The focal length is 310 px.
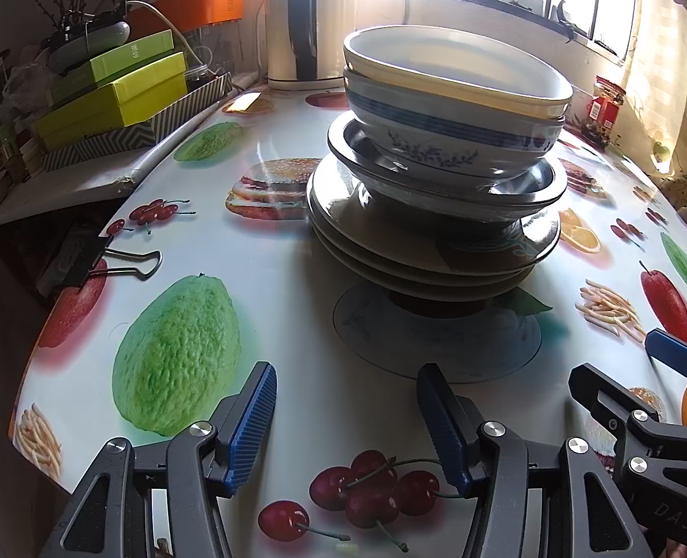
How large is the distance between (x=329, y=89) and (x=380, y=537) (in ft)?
1.606

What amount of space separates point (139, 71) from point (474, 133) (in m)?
0.409

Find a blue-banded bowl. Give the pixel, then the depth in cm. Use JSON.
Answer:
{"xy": [445, 129], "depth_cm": 9.3}

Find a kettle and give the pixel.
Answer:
(297, 25)

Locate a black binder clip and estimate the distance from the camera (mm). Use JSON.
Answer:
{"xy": [99, 263], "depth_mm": 169}

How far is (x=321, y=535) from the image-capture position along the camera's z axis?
8.1 centimetres

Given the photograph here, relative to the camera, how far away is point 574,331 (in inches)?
5.28

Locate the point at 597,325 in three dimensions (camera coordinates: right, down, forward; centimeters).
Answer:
(15.5, 2.6, 13.6)

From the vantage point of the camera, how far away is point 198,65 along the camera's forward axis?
0.386 meters

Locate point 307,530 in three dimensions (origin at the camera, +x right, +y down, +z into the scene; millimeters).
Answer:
(-13, 91, 82)

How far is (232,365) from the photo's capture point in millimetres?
126

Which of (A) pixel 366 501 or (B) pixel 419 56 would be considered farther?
(B) pixel 419 56

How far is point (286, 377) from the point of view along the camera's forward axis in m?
0.123

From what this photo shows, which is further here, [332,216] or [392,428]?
[332,216]

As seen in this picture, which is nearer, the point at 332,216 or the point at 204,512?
the point at 204,512

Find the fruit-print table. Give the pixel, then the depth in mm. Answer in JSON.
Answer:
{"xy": [272, 307], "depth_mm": 146}

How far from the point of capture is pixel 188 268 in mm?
163

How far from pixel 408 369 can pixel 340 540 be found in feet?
0.255

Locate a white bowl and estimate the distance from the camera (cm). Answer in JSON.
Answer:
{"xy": [455, 75], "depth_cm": 14.4}

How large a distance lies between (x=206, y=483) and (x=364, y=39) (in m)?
0.195

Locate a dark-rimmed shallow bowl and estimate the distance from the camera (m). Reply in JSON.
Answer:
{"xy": [445, 178], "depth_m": 0.113}

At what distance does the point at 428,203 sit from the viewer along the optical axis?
4.59 inches

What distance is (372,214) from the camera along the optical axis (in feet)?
0.479
